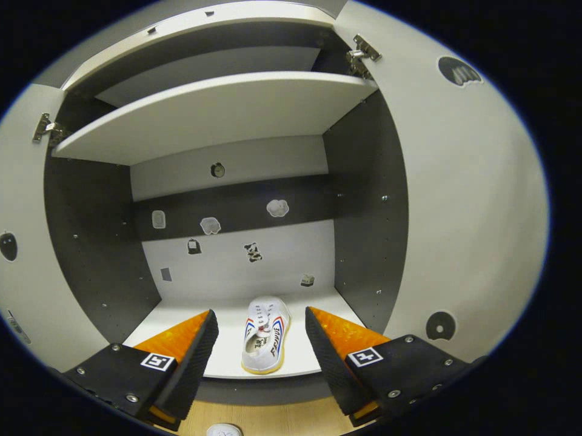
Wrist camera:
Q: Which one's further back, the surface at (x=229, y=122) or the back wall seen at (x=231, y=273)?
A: The back wall seen at (x=231, y=273) is further.
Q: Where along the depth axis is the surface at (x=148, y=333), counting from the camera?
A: About 281 mm.
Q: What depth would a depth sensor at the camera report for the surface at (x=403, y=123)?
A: The camera is 168 mm from the surface at (x=403, y=123).
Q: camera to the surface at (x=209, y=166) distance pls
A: The camera is 403 mm from the surface at (x=209, y=166).
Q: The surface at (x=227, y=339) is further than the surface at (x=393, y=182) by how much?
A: Something like 86 mm.
